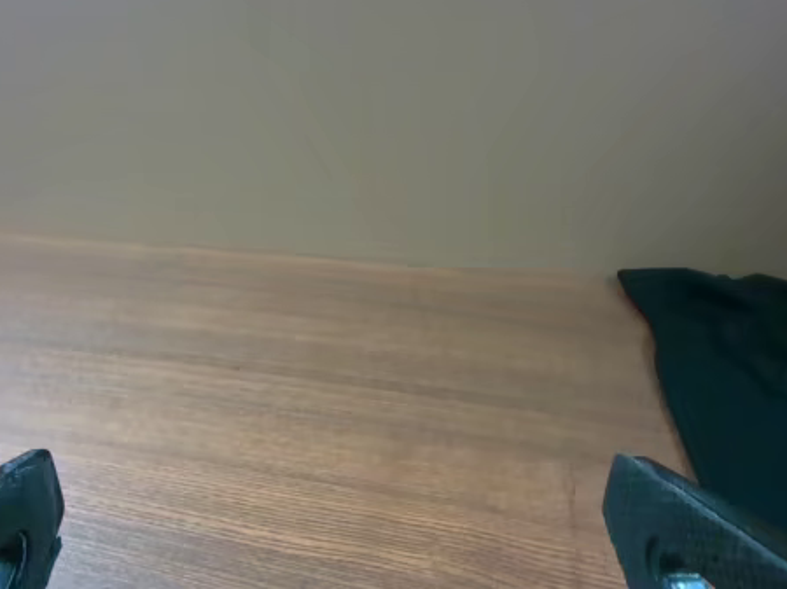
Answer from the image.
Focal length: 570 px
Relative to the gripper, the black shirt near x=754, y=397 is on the right.
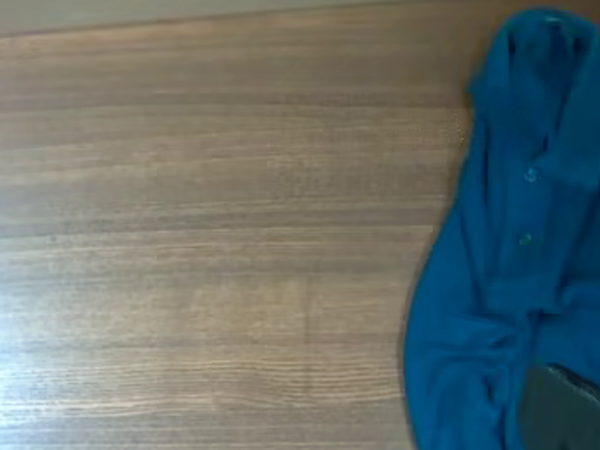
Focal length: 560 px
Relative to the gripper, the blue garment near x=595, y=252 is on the right.
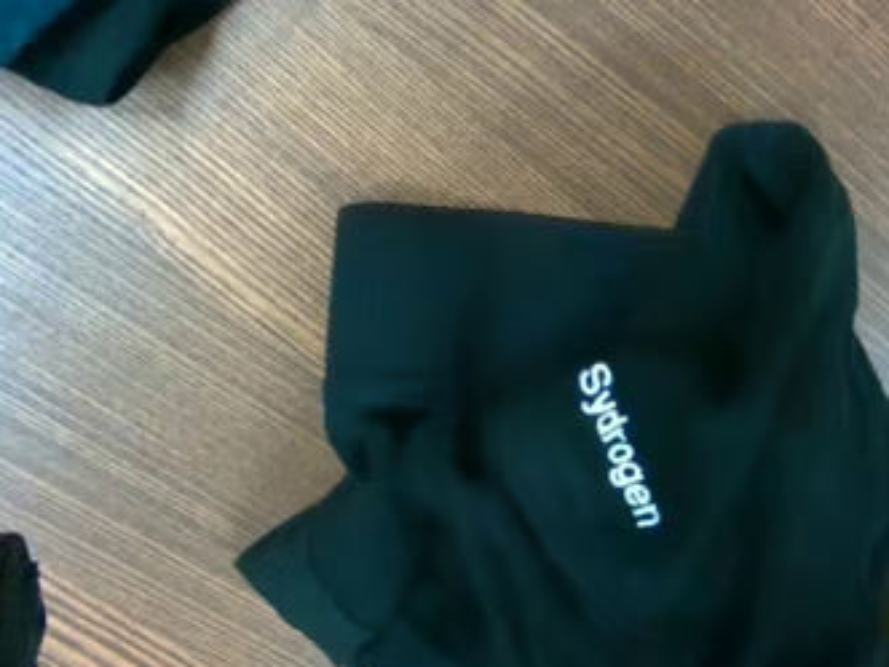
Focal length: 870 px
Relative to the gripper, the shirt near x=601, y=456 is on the right.
